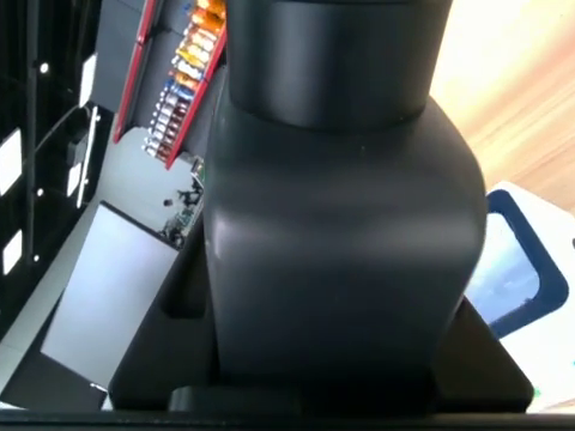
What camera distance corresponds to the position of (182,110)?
7.429 ft

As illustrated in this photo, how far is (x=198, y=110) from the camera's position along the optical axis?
2.32m

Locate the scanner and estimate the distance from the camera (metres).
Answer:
(540, 298), 0.226 metres

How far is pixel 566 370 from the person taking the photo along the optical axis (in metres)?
0.24

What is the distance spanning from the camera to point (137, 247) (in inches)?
31.36

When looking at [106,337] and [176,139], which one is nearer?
[106,337]

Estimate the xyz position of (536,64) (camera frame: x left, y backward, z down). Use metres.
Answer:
(-0.250, -0.407, -0.153)

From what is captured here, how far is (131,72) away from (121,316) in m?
1.65

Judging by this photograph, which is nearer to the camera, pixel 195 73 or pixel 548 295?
pixel 548 295

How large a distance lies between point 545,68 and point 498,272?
0.818 ft

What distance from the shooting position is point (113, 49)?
2.28m

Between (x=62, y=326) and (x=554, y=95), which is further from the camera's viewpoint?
(x=62, y=326)

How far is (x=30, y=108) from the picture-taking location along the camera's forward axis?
165.71 inches

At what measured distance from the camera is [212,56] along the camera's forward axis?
2.03m

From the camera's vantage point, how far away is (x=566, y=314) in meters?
0.21

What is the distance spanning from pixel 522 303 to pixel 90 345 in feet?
3.04

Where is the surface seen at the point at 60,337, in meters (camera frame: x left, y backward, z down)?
(0.525, -0.883, 0.281)

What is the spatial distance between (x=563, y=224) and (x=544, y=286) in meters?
0.04
